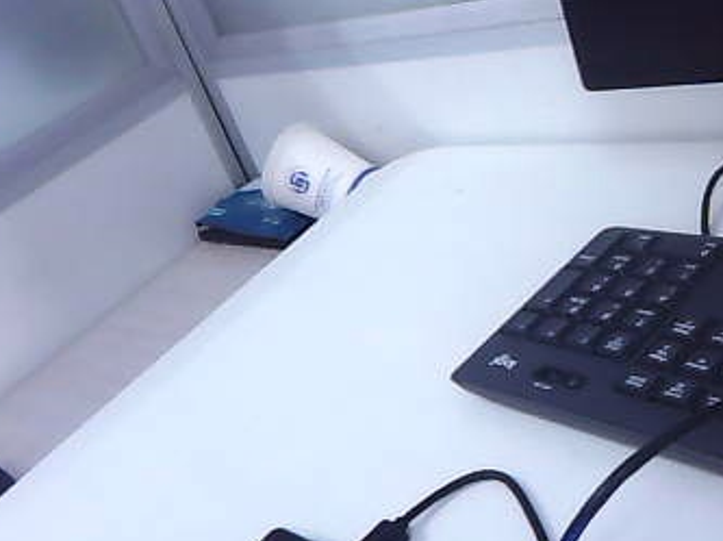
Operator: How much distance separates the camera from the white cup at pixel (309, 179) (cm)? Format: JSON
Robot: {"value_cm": 80.3}
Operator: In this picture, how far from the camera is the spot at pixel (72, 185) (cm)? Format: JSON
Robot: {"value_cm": 83.9}
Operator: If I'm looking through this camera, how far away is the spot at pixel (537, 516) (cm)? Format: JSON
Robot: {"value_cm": 40.1}
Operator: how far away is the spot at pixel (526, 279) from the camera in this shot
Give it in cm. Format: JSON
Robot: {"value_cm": 56.4}
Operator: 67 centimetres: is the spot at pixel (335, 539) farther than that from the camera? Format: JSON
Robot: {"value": false}
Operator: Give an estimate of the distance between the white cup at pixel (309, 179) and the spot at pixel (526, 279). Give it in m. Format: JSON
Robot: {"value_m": 0.287}
